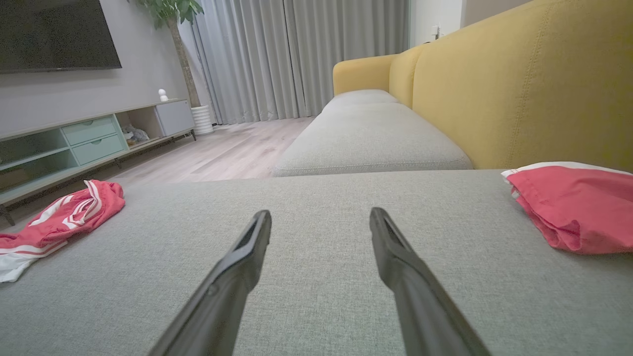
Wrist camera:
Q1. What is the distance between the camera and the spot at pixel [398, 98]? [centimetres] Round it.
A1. 192 centimetres

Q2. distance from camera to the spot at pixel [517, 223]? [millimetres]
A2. 278 millimetres

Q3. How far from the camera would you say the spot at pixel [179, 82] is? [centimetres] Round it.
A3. 330 centimetres

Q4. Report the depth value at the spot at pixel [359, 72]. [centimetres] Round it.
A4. 266 centimetres

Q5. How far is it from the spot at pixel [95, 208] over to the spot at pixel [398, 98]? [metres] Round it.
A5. 2.00 metres

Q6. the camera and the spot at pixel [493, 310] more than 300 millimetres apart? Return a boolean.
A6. False

